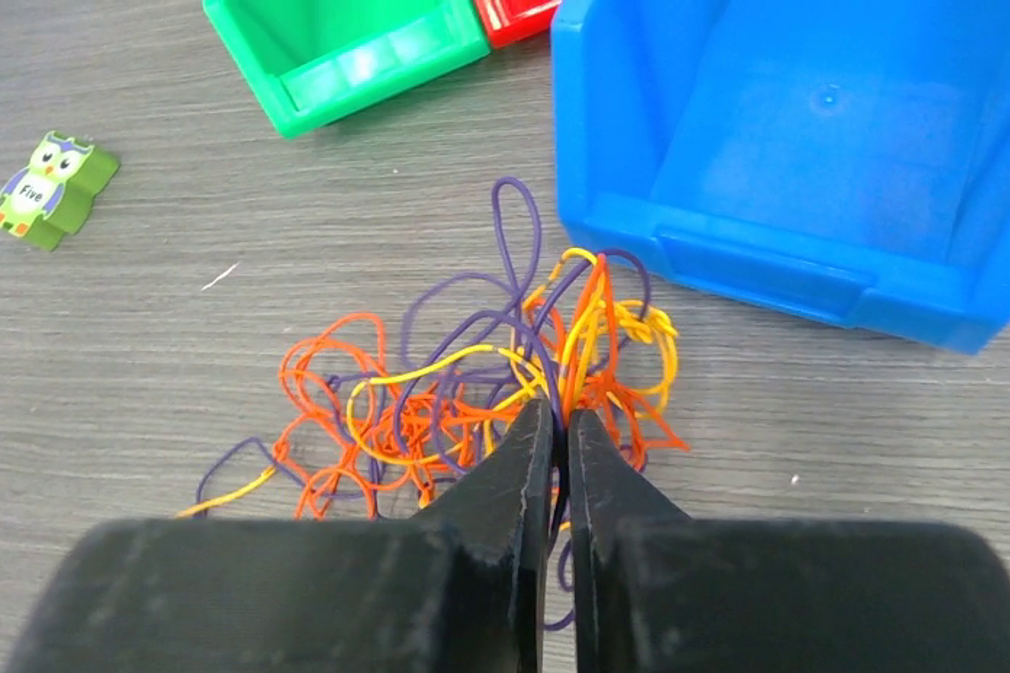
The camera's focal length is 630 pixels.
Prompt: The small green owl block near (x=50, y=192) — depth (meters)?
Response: 0.375 meters, roughly.

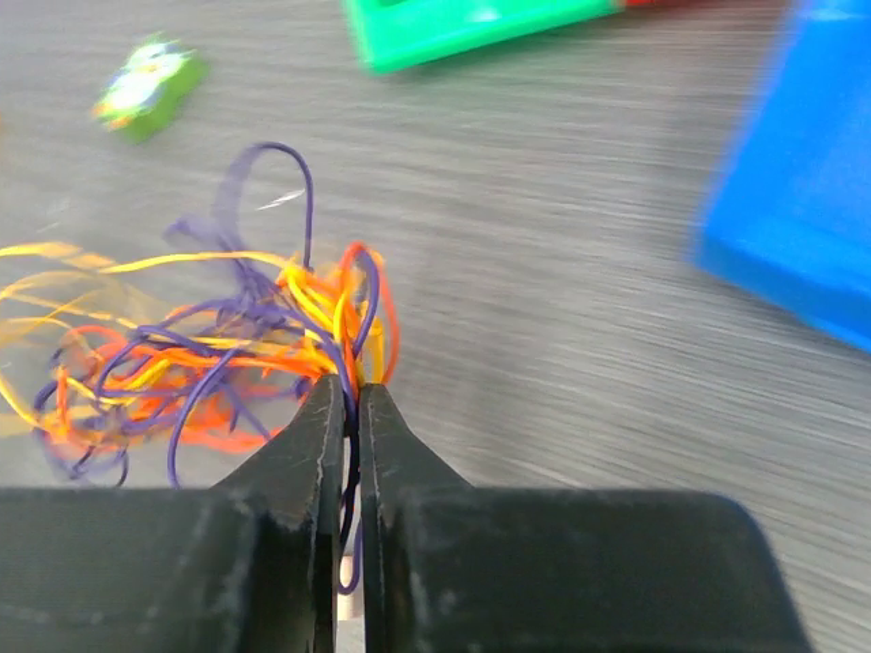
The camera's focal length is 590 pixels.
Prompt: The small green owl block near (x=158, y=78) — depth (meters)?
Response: 0.386 meters, roughly.

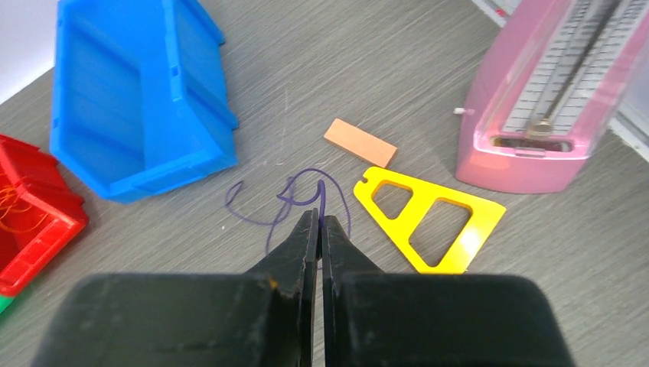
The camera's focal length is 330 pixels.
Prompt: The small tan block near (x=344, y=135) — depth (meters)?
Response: 0.350 meters, roughly.

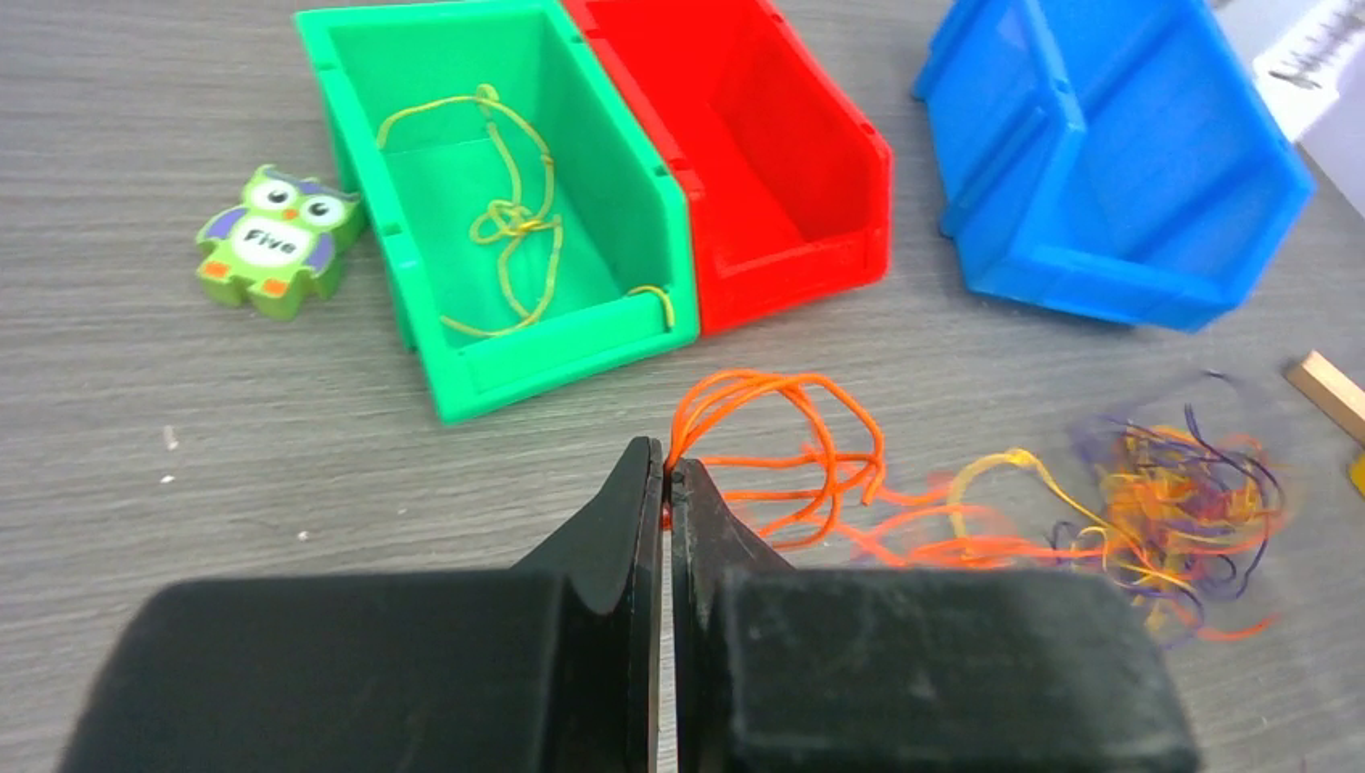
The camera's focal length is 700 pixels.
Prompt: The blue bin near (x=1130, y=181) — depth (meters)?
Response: 0.470 meters, roughly.

